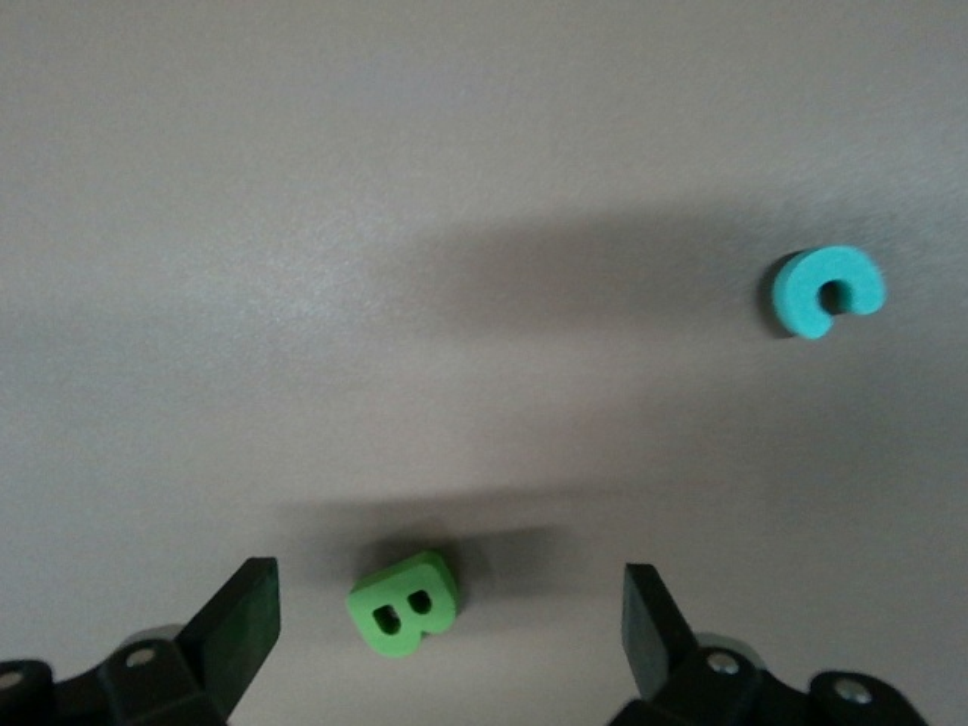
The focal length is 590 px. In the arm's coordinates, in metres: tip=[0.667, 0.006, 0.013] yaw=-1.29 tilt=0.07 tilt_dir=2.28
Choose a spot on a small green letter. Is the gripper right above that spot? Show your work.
Small green letter: at (401, 604)
Where the gripper would land: (456, 571)
Error right in the picture: about -0.016 m
Error up in the picture: about -0.008 m
Picture right, in the arm's axes = (cos(yaw), sin(yaw)) = (cos(-1.29), sin(-1.29)) = (0.277, -0.961)
Picture up, in the arm's axes = (-sin(yaw), cos(yaw)) = (0.961, 0.277)
Move = error right * picture right + error up * picture up = -0.016 * (0.277, -0.961) + (-0.008) * (0.961, 0.277) = (-0.012, 0.013) m
Goal = tip + move = (0.667, 0.006) + (-0.012, 0.013) = (0.655, 0.019) m
Length of the move = sqrt((-0.012)^2 + 0.013^2) = 0.018 m
Lined up (within 0.02 m)? 0.018 < 0.02, so yes
